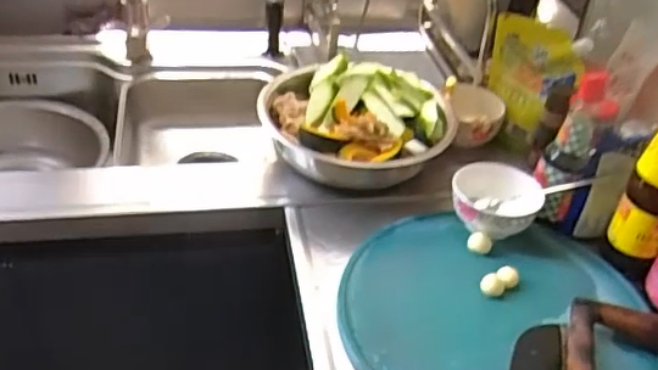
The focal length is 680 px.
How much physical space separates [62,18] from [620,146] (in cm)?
101.2

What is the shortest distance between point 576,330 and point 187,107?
0.818m

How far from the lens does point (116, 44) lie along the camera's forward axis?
48.94 inches

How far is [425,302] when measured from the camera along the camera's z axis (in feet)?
2.568

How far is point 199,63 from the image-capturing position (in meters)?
1.261

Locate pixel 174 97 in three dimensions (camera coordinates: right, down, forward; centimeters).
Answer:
(-28.6, -16.2, 125.6)

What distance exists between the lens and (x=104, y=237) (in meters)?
0.892

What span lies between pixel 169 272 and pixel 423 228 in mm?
417

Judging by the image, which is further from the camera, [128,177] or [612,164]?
[128,177]

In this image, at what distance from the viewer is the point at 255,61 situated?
4.183 feet

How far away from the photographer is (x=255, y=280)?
106.8 cm

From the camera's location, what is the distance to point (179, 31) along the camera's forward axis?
4.219 ft

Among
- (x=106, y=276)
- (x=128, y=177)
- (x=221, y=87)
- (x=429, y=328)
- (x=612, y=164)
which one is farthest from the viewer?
(x=221, y=87)

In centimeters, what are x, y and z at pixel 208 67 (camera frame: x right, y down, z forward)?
(-22.4, -21.9, 126.2)

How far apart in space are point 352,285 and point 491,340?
17.2 cm

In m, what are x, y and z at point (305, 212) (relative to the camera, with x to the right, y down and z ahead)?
(-0.032, 0.037, 0.908)

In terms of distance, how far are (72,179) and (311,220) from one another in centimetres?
33.1

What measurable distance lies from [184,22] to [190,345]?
633mm

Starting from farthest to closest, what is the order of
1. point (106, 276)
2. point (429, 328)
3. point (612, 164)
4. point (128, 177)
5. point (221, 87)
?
point (221, 87) → point (106, 276) → point (128, 177) → point (612, 164) → point (429, 328)

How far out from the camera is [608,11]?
133.4 cm

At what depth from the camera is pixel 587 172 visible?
845 millimetres

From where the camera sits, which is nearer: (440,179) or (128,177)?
(128,177)
